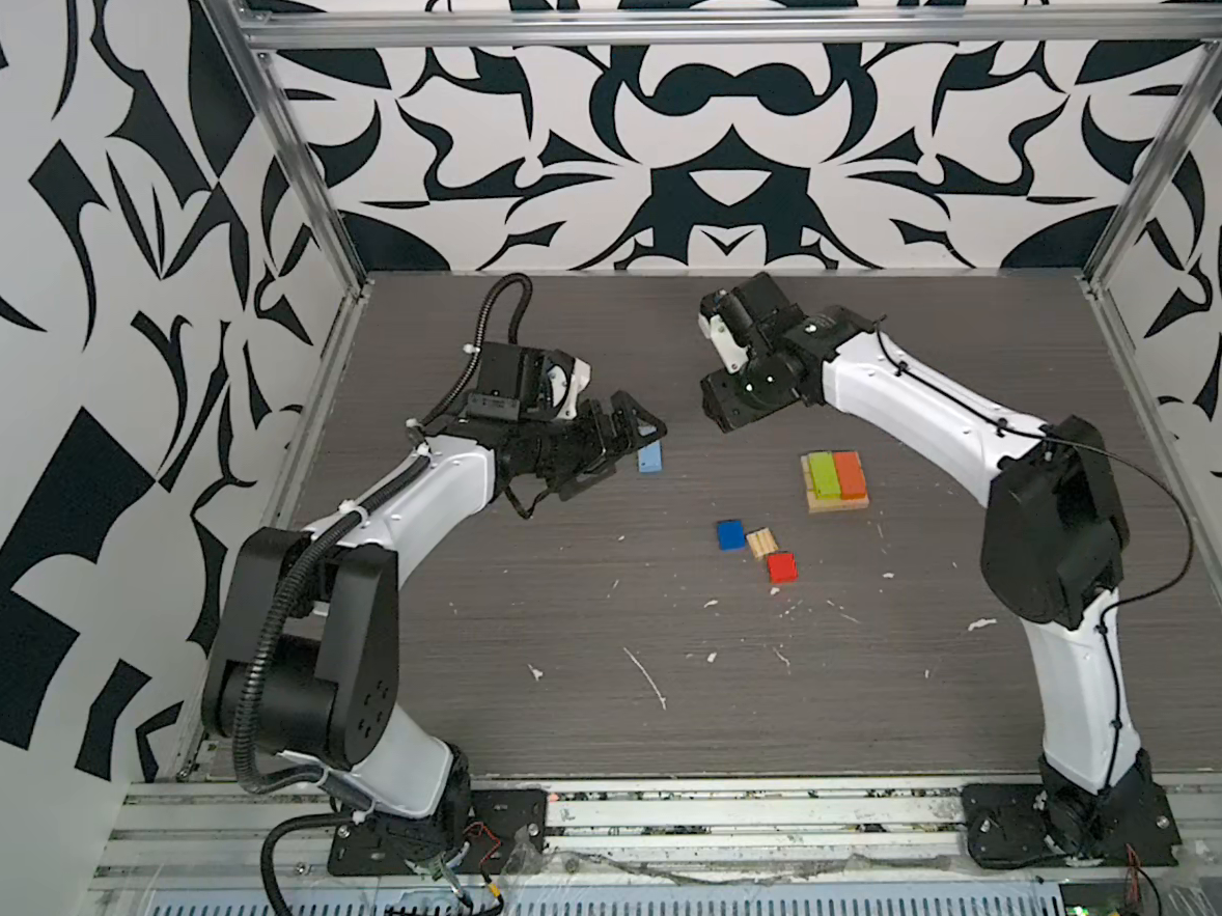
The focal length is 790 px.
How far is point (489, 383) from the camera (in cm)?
73.4
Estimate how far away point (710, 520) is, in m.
0.972
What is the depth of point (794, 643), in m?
0.876
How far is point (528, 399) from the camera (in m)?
0.755
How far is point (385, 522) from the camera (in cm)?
51.6
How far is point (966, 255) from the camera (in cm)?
126.8
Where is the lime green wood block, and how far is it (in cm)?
(822, 464), 99.2 cm
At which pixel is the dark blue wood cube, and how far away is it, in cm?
(731, 535), 94.3 cm
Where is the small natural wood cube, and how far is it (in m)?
(762, 542), 0.935 m
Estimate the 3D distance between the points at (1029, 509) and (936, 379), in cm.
13.4
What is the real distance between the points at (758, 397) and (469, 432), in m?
0.294
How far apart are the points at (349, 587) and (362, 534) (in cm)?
5.3
